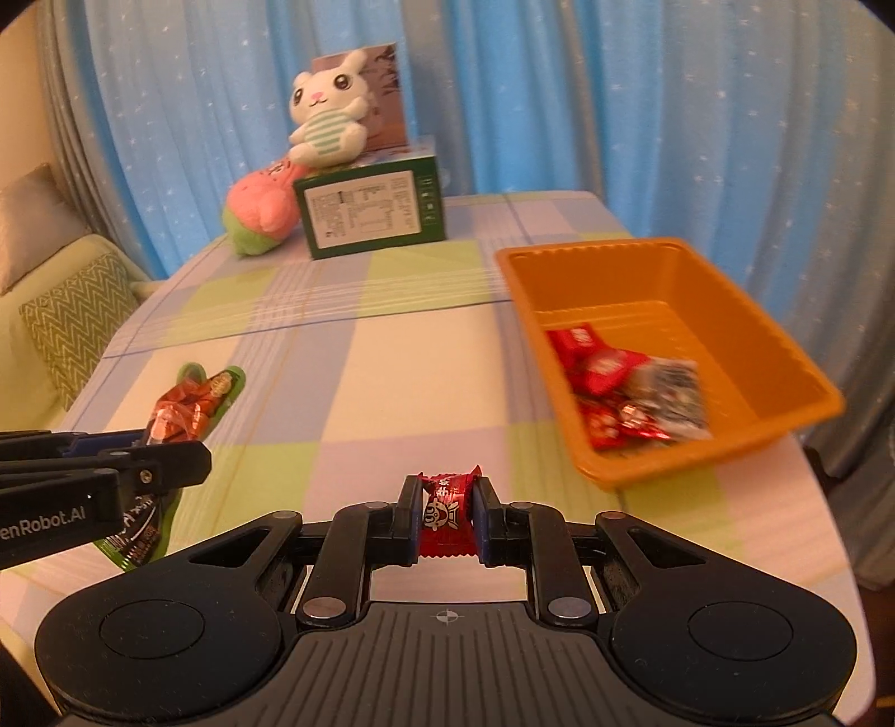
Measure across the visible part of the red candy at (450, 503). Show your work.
True span ~ 2.6 cm
Opposite edges: (450, 474), (450, 555)
Span in the image = 555 - 474 = 81 px
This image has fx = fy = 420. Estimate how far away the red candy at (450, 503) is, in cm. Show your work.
Distance from the camera = focal length * true span / span in the image = 420 * 2.6 / 81 = 13.5 cm
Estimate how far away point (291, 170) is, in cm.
61.7
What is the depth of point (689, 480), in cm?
25.4
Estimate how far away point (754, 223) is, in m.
0.69
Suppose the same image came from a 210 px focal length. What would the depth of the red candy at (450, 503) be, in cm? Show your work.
Distance from the camera = focal length * true span / span in the image = 210 * 2.6 / 81 = 6.7 cm
